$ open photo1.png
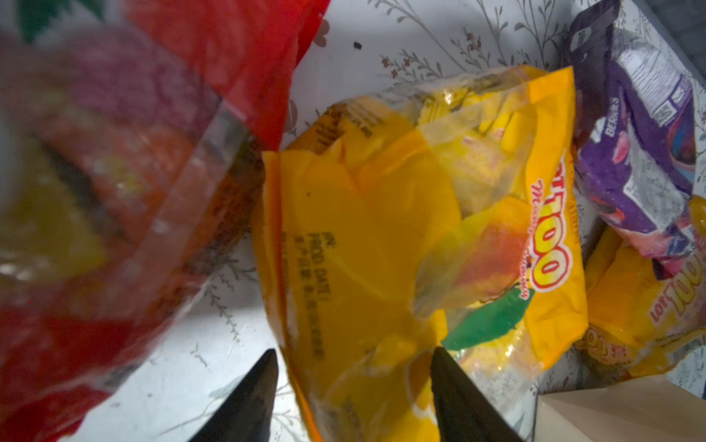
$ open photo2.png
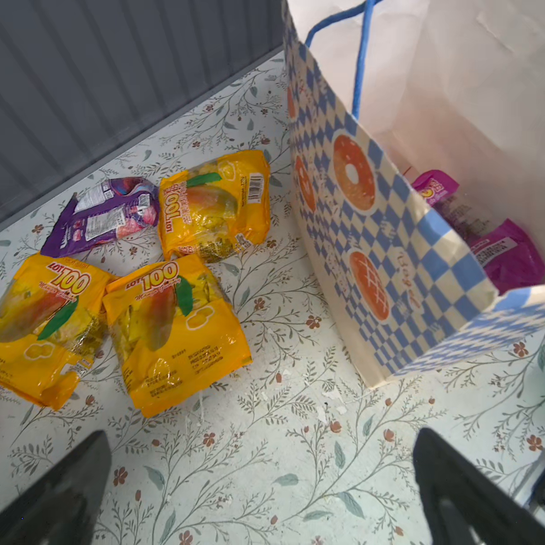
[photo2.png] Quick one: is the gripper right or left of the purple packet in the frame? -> right
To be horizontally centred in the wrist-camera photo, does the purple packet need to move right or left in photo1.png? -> left
